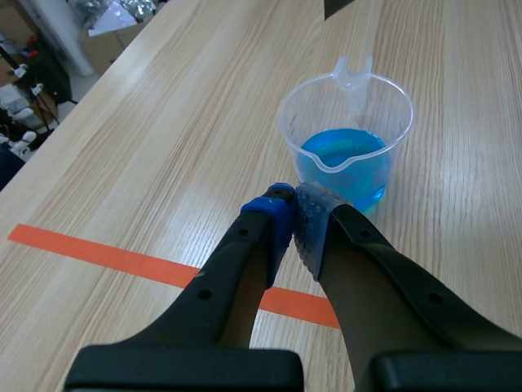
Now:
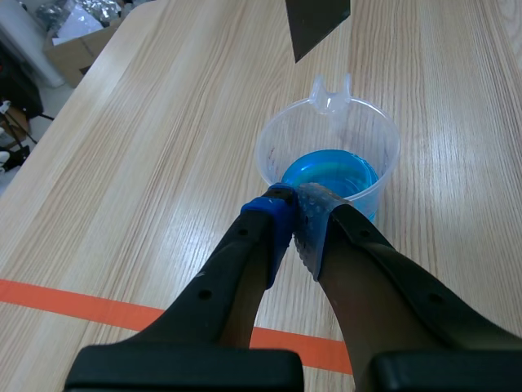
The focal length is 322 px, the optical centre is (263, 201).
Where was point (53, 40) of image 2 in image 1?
[89, 31]
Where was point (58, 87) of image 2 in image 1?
[87, 77]
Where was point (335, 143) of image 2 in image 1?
[353, 121]
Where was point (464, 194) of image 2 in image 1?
[473, 180]
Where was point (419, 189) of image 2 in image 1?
[430, 173]
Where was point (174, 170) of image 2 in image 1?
[197, 141]
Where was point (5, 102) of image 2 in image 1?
[38, 84]
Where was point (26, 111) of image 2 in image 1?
[56, 95]
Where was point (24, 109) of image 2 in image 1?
[55, 93]
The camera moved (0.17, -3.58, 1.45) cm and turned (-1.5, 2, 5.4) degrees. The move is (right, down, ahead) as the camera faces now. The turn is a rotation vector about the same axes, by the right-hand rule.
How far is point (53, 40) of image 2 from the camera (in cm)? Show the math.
Match in image 1: (89, 31)
Lens distortion: small
With the camera's turn undone = (89, 31) rotated by (1.5, -2, -5.4) degrees = (55, 35)
Shift in y = 35 - 40 = -5 px, too small to triangulate
Depth by eye ≈ 175.8 cm
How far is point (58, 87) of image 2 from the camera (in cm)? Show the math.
Match in image 1: (87, 77)
Lens distortion: small
With the camera's turn undone = (87, 77) rotated by (1.5, -2, -5.4) degrees = (59, 83)
Shift in y = 83 - 87 = -4 px, too small to triangulate
Depth by eye ≈ 195.7 cm
